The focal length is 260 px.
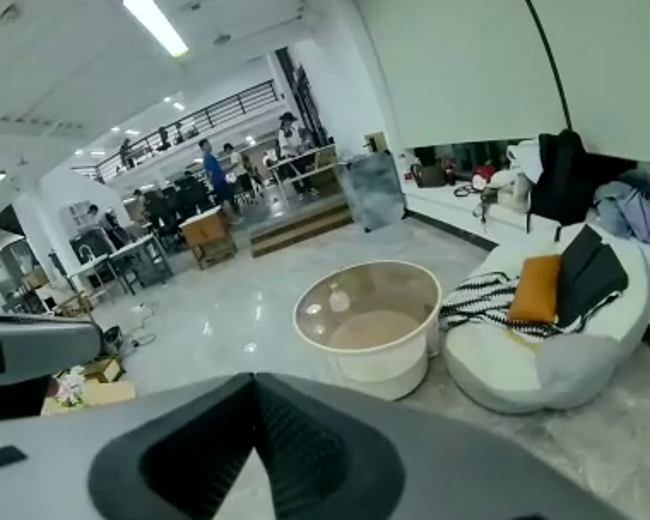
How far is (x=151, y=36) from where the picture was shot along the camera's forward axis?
1704mm

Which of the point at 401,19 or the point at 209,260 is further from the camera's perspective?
the point at 209,260

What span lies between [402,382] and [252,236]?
2.969 meters

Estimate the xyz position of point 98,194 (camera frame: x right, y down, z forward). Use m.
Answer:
(-4.533, -1.324, 3.847)

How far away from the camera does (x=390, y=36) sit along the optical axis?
6.377 feet

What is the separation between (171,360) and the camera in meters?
1.703

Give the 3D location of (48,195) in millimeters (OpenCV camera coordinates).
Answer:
(-4992, -1147, 2953)

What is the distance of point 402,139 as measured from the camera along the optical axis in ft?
8.639

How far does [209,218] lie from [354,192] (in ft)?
6.382

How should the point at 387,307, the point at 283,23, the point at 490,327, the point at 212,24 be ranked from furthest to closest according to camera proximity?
the point at 283,23
the point at 212,24
the point at 387,307
the point at 490,327

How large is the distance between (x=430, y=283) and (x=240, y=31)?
361.4 cm

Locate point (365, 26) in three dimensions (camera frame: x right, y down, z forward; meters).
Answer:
(0.552, -2.383, 2.156)

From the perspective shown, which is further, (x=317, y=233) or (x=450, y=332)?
(x=317, y=233)

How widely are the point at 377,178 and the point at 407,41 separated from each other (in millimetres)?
1345

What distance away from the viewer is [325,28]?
8.330 ft

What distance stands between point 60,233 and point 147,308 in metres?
2.600

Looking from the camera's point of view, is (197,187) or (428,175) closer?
(428,175)

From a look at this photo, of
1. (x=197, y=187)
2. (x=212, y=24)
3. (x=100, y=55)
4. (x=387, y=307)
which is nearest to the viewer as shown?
(x=387, y=307)

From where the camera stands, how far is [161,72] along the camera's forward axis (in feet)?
8.024

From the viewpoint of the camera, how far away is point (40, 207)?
2630mm

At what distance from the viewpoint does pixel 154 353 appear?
182.3 cm

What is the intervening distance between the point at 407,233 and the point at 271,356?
1.758 metres

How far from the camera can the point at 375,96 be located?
2.464 m
